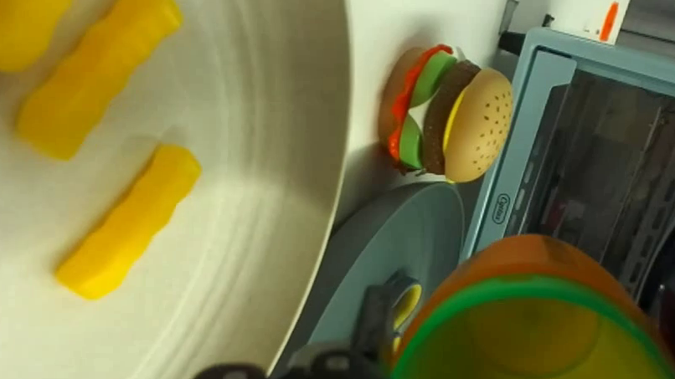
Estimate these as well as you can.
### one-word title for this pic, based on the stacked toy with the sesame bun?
Burger

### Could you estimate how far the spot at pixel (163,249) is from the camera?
219 millimetres.

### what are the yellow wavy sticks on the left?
They look like toy crinkle-cut fries.

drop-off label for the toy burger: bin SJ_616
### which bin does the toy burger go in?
bin SJ_616

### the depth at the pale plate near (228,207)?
238 millimetres.

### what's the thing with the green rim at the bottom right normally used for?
holding drinks

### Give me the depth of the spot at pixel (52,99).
156 millimetres.

